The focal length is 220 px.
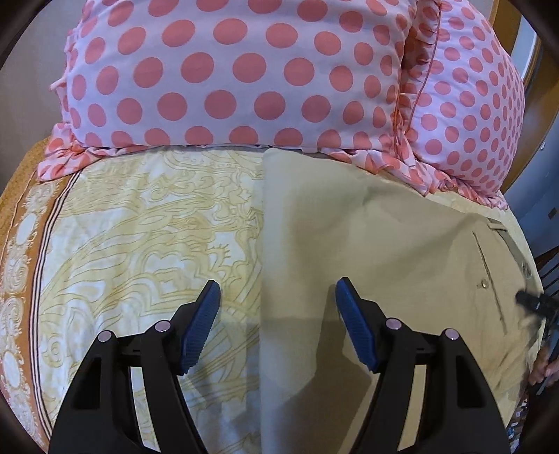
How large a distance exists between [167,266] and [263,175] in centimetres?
10.7

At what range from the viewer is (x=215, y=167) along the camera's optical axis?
0.186 metres

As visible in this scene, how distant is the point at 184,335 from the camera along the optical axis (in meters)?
0.070

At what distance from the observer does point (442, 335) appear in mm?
61

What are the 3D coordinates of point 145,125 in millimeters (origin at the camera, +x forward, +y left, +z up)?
(160, 127, 98)

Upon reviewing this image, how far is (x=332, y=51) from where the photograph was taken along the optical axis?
14.9 centimetres

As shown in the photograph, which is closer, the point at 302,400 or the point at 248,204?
the point at 302,400

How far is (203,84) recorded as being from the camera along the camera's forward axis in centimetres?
14.7

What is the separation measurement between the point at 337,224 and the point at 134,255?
0.146 m

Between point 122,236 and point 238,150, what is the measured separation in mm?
136

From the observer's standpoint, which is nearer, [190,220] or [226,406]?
[226,406]

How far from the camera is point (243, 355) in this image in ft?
0.347

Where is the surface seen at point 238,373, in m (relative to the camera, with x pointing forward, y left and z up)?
(0.099, 0.022, -0.081)

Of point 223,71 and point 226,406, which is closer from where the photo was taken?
point 226,406

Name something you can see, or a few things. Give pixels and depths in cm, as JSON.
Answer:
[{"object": "yellow patterned bedspread", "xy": [147, 238], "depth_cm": 13.4}]

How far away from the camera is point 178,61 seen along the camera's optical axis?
0.414 ft

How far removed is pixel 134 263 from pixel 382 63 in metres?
0.302

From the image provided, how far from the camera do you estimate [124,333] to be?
0.309ft
